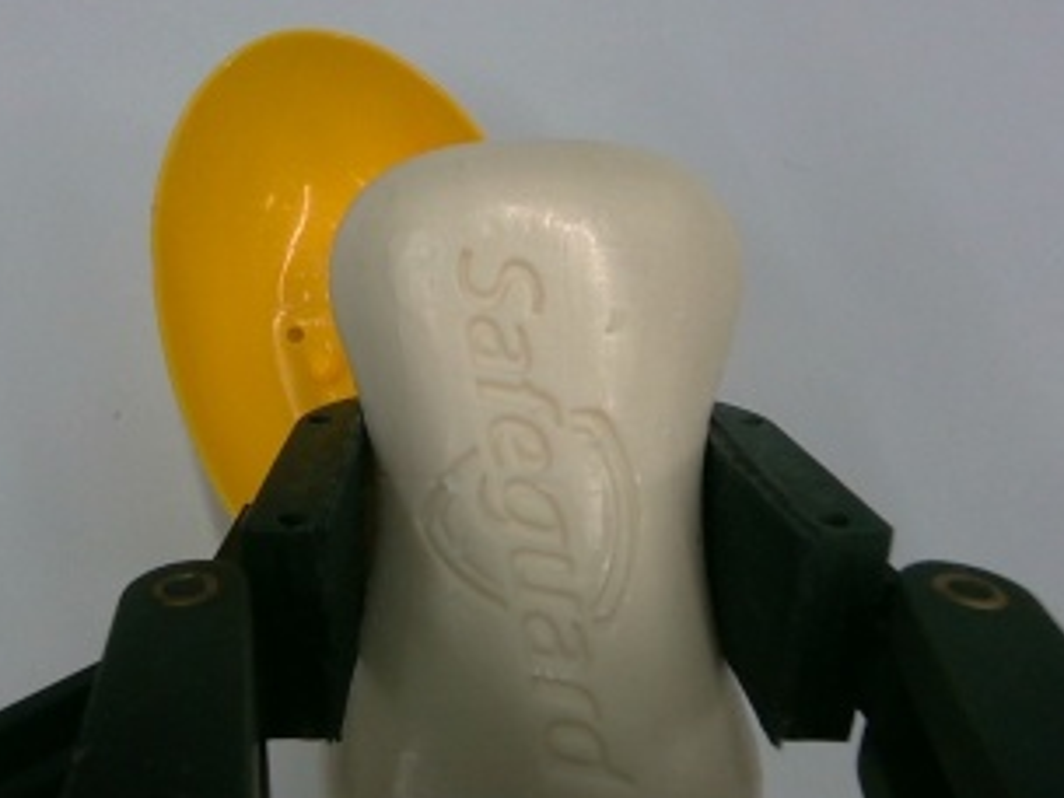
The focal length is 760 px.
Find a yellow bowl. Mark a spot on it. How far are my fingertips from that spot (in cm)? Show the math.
Where the fingertips would meet: at (520, 453), depth ≈ 11.2 cm
Yellow bowl: at (316, 110), depth ≈ 15.9 cm
Ahead = object depth − fingertip depth = 15.9 − 11.2 = 4.7 cm
Right of the fingertips ≈ -3.9 cm
Down from the fingertips ≈ -6.9 cm
Total distance = √(ahead² + right² + down²) = √(4.7² + (-3.9)² + (-6.9)²) = 9.2 cm
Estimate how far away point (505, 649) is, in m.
0.080
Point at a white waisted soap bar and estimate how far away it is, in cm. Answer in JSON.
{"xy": [537, 260], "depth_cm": 8.3}
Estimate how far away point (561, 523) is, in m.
0.081
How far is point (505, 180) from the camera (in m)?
0.085
